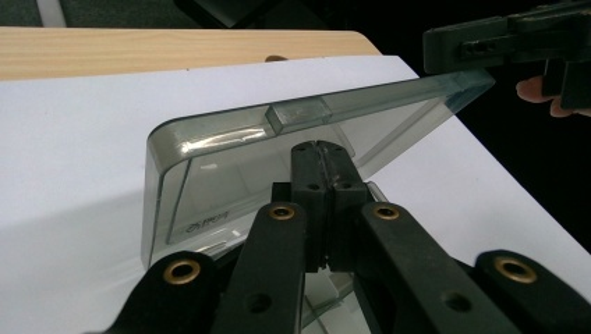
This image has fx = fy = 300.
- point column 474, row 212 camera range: 382 millimeters
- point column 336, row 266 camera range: 86 millimeters
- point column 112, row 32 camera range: 350 millimeters
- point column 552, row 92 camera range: 176 millimeters
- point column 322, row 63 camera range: 437 millimeters
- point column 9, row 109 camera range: 235 millimeters
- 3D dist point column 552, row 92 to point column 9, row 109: 380 millimeters
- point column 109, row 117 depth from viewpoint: 263 millimeters
